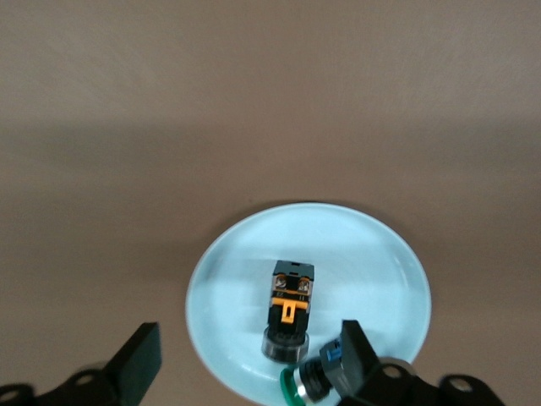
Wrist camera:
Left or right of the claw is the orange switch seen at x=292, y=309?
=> right
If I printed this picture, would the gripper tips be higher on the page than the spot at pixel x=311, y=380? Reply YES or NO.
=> YES
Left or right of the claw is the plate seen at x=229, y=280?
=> left
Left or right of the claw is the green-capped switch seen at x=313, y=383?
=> right
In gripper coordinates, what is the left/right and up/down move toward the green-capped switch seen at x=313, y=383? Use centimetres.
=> right 4.2 centimetres, down 8.9 centimetres
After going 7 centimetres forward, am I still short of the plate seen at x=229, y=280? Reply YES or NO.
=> YES
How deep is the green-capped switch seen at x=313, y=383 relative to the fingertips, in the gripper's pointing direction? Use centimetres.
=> 9.1 centimetres
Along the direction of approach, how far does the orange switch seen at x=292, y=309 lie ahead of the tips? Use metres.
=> 0.063 metres
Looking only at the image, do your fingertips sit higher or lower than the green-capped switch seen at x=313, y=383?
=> higher
